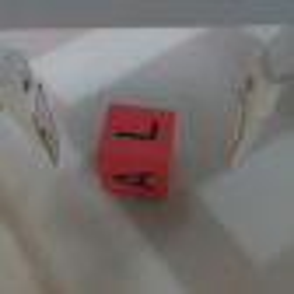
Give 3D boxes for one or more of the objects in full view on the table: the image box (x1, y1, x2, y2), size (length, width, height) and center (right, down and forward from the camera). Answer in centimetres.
1. red cube: [98, 105, 175, 200], [3.5, 3.5, 3.7], [-0.5, 0.3, 19.1] cm

